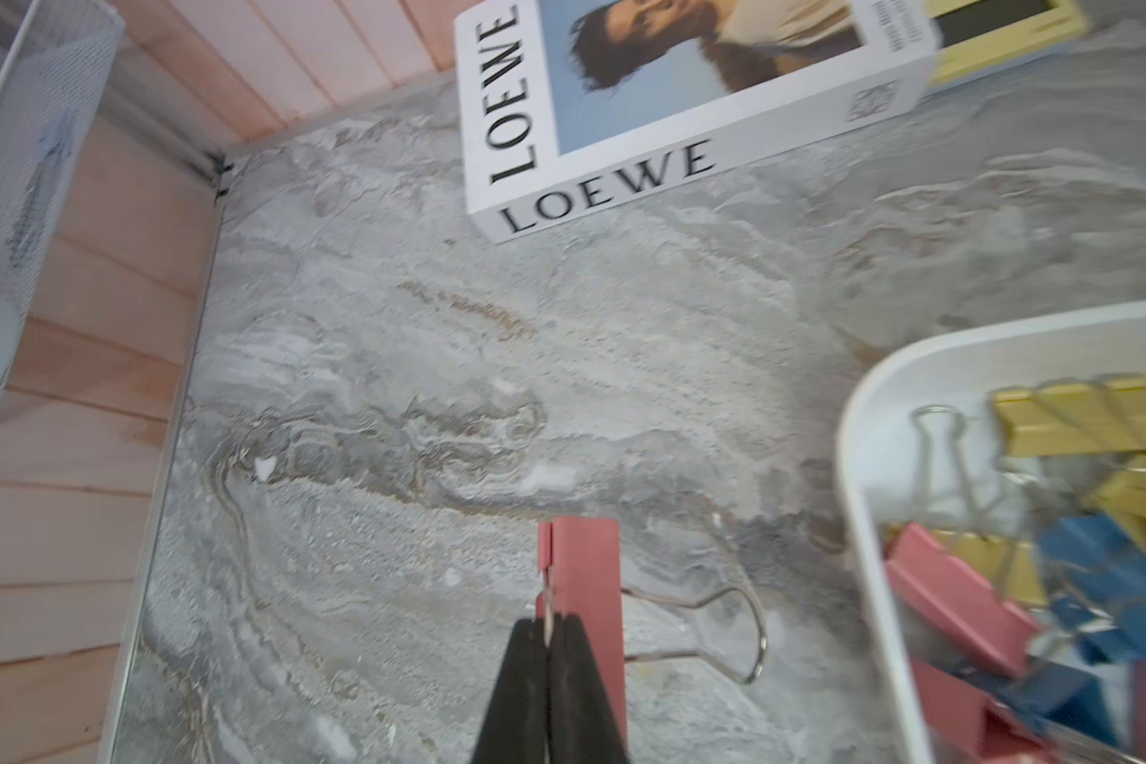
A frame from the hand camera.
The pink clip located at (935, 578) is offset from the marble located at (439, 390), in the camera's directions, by 227 mm to the right, 62 mm down and 135 mm back.
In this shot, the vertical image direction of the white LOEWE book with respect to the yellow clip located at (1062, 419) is up.
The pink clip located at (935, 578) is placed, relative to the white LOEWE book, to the right in this shot.
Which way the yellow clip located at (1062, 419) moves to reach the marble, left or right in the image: left.
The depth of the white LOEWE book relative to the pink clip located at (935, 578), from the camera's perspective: farther.
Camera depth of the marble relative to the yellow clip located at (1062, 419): farther.
